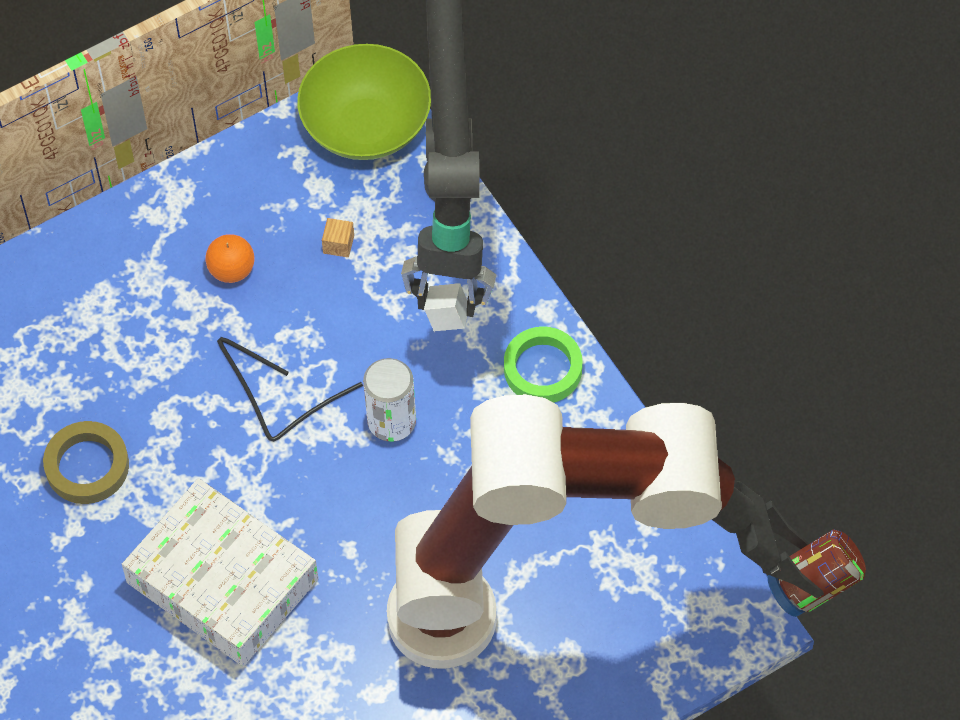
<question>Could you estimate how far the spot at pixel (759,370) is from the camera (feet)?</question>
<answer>16.9</answer>
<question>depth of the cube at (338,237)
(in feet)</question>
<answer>13.9</answer>
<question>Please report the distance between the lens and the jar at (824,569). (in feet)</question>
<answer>12.7</answer>
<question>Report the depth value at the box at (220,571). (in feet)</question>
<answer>13.1</answer>
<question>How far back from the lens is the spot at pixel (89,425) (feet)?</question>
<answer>13.6</answer>
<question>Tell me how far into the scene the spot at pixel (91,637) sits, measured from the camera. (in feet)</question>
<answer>13.2</answer>
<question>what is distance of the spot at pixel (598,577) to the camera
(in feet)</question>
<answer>13.3</answer>
